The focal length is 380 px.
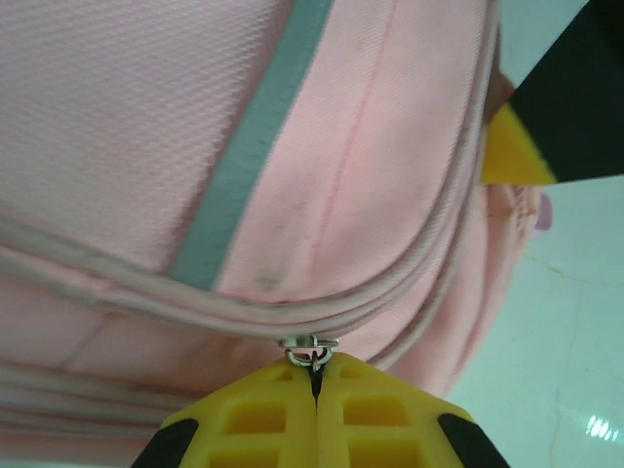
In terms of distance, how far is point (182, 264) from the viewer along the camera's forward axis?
0.082 meters

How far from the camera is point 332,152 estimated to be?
0.092m

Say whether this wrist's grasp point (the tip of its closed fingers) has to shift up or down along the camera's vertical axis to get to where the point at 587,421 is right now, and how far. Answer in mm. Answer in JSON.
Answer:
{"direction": "down", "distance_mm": 86}

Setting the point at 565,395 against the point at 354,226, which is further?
the point at 565,395

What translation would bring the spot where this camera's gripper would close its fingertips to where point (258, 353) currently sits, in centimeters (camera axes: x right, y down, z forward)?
(-1.5, -0.5, 0.1)

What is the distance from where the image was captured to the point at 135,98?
0.266 feet

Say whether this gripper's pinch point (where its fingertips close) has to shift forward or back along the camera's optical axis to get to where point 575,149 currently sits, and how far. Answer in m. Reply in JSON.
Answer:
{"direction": "forward", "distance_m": 0.041}

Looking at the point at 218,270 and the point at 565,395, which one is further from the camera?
the point at 565,395

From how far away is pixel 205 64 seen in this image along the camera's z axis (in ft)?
0.279

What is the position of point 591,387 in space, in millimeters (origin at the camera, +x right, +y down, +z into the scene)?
(184, 102, 250)

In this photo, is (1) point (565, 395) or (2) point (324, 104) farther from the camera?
(1) point (565, 395)

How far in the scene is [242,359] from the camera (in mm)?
94

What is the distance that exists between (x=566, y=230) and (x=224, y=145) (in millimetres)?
282

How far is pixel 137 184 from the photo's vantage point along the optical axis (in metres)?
0.080

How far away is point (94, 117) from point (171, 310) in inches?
1.74

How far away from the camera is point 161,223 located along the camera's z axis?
0.264 ft

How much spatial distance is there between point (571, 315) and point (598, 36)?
201mm

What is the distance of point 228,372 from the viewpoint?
0.095 metres

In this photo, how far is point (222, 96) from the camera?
85 mm

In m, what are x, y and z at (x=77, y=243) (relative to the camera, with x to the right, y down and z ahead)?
(-0.049, 0.002, 0.079)

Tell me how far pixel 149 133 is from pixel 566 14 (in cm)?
40.4

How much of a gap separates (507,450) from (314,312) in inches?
8.24

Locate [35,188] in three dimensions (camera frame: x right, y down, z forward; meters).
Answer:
(-0.058, -0.009, 0.080)

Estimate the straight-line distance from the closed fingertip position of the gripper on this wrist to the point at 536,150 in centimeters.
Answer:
11.6

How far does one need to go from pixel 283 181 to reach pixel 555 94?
0.109 meters
